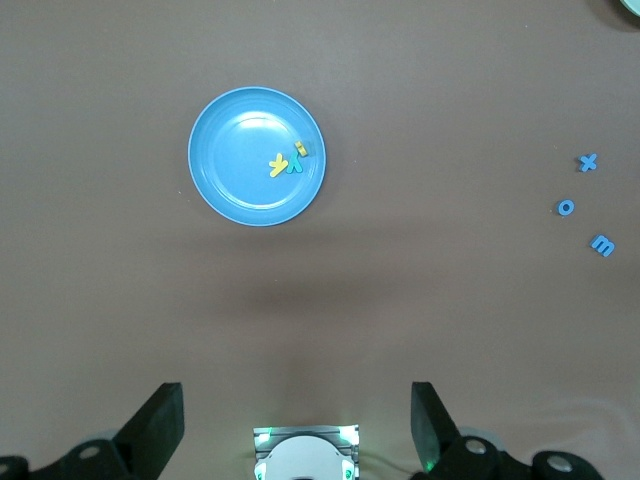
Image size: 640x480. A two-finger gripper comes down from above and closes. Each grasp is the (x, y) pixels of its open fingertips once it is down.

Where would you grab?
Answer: [[275, 144], [284, 183]]

